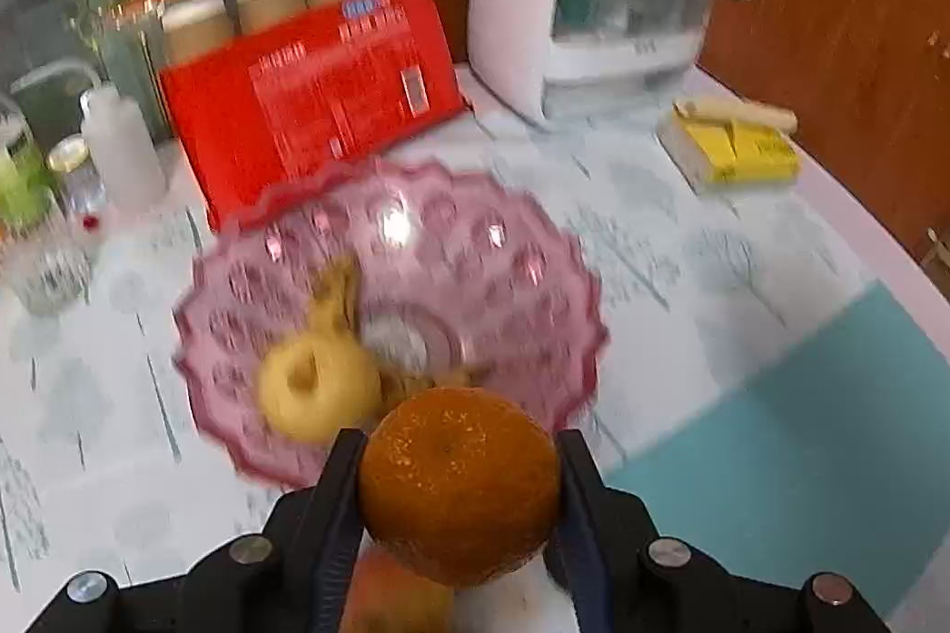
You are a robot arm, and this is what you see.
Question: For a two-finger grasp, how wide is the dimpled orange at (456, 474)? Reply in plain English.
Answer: The physical width of the dimpled orange at (456, 474) comes out to 40mm.

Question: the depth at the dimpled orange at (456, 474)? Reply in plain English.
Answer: In this image, the depth of the dimpled orange at (456, 474) is roughly 96mm.

